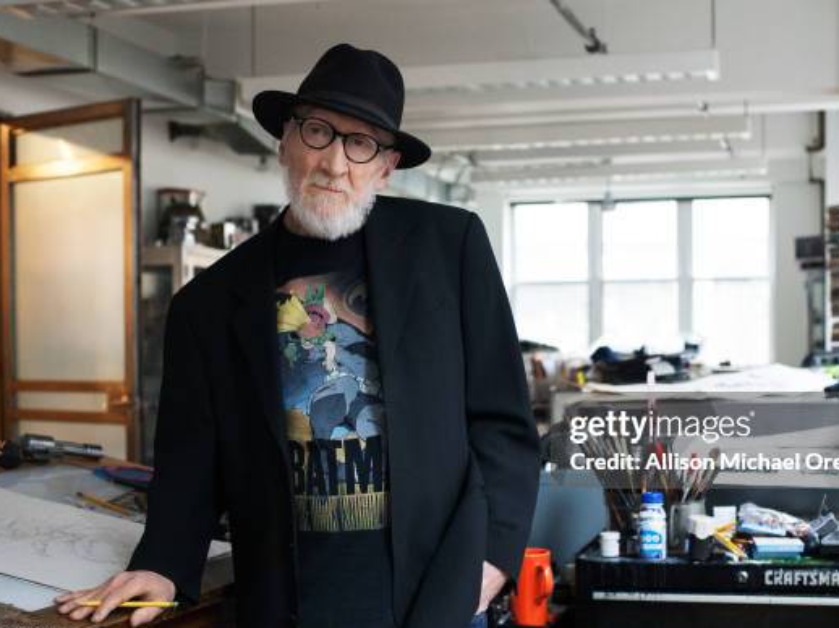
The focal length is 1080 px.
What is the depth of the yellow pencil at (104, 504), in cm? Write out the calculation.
Edge pixels: (76, 495), (132, 511)
Actual size across the line of sight: about 12.9 cm
Size in the image = sqrt((132 - 76)^2 + (511 - 495)^2) = 58 px
Distance from the camera = focal length * actual size / size in the image = 1080 * 12.9 / 58 = 240.2 cm
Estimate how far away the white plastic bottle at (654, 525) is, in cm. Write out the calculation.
Edge pixels: (652, 490), (652, 559)
Actual size across the line of sight: about 17.6 cm
Size in the image = 559 - 490 = 69 px
Distance from the camera = focal length * actual size / size in the image = 1080 * 17.6 / 69 = 275.5 cm
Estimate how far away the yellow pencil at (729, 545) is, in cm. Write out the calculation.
Edge pixels: (714, 534), (745, 558)
Actual size across the line of sight: about 9.9 cm
Size in the image = sqrt((745 - 714)^2 + (558 - 534)^2) = 39 px
Distance from the camera = focal length * actual size / size in the image = 1080 * 9.9 / 39 = 274.2 cm
